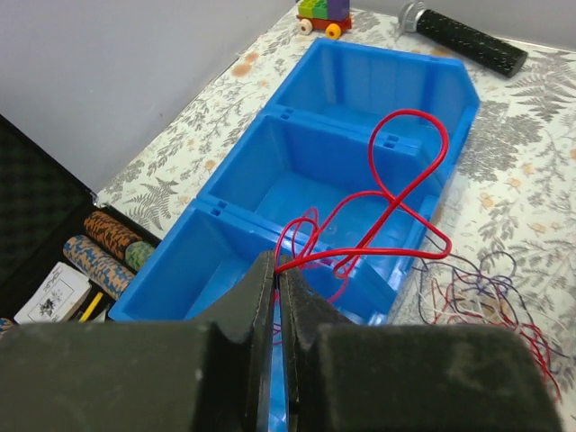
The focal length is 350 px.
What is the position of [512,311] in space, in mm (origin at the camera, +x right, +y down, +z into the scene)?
(252, 101, 380)

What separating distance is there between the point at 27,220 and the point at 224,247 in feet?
0.925

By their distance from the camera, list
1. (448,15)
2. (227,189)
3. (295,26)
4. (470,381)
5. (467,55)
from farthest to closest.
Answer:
(295,26) > (448,15) > (467,55) > (227,189) > (470,381)

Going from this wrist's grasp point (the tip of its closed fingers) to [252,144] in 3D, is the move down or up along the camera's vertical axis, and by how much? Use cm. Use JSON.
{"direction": "up", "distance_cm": 11.2}

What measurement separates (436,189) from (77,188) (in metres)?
0.495

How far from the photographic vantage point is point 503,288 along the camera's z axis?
393 mm

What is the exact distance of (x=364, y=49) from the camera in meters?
0.479

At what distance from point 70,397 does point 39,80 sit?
1.912ft

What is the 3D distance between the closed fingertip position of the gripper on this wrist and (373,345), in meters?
0.117

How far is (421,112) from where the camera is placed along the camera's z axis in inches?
18.05

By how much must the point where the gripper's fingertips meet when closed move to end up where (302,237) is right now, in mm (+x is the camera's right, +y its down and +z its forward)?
(23, 0, 201)

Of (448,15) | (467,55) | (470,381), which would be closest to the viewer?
(470,381)

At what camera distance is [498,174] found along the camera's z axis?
1.529 ft

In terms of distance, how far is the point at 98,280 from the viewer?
460 millimetres

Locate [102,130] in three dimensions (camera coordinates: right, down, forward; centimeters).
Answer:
(-29.2, -14.4, 57.3)

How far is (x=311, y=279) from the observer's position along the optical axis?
0.388m

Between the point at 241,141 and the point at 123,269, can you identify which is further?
the point at 123,269

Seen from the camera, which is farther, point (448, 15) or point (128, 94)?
point (448, 15)

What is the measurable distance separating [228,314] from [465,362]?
5.9cm

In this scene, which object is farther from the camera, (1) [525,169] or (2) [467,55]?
(2) [467,55]

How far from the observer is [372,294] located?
1.099 feet

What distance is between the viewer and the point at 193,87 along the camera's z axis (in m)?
0.680

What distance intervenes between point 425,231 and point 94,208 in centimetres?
46.5

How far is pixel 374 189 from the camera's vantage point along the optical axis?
1.510 feet

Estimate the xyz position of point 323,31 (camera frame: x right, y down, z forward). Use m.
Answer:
(0.085, -0.376, 0.700)

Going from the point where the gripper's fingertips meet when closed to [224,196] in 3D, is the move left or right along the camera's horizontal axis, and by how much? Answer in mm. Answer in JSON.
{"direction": "left", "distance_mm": 67}

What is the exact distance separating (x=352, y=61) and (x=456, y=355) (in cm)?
53.4
